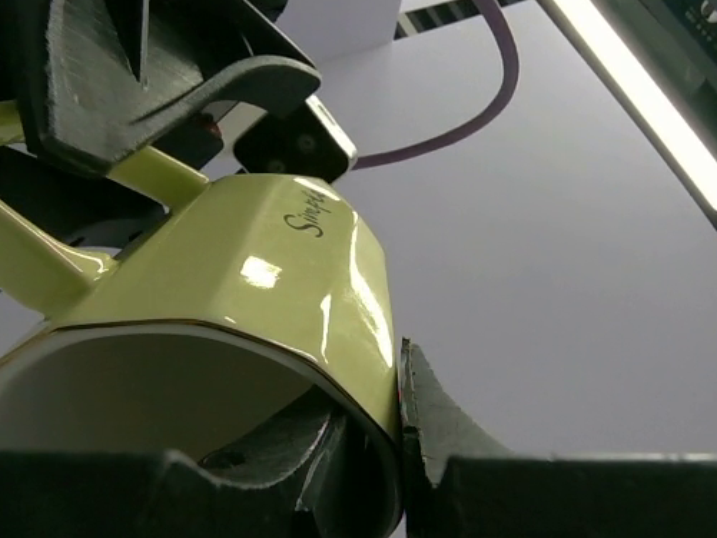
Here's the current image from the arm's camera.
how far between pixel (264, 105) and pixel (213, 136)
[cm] approximately 3.6 cm
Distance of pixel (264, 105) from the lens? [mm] approximately 199 mm
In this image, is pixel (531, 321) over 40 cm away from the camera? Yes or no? yes
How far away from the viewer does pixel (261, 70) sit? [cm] approximately 17.7 cm
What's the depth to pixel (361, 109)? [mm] approximately 947 mm
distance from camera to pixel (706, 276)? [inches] approximately 31.8 in
